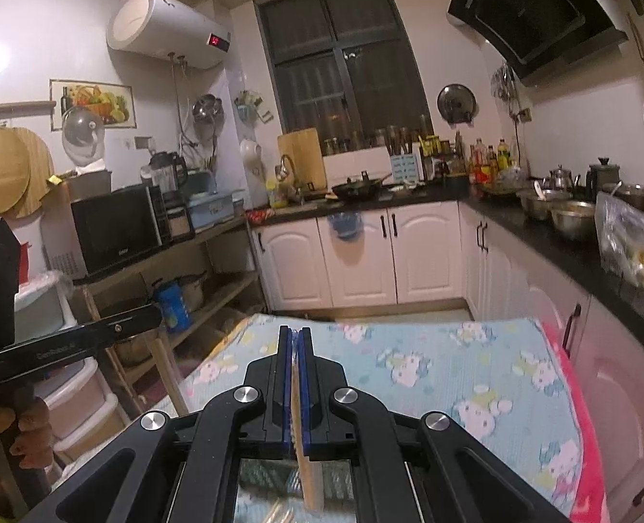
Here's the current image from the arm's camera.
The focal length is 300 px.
1. Depth reading at point [224, 59]? Tell me briefly.
Approximately 175.2 cm.
2. Which one is closer to the lens, the microwave located at [118, 231] or the table located at [465, 371], in this image? Answer in a sentence.
The table is the nearer one.
3. Which is farther out, point [424, 340] or point [403, 225]? Tell me briefly.
Farther: point [403, 225]
4. I'm trying to figure out if point [261, 147] or point [84, 388] is closer to the camera. Which? Tell me briefly.
Point [84, 388], by the look of it.
5. How far into the scene is point [374, 421], counting from the camera? Tell me briefly.
Estimated at 6.7 cm.
6. How far away from the viewer does point [493, 449] sit? Answer in a sentence.
The camera is 29.6 cm from point [493, 449].
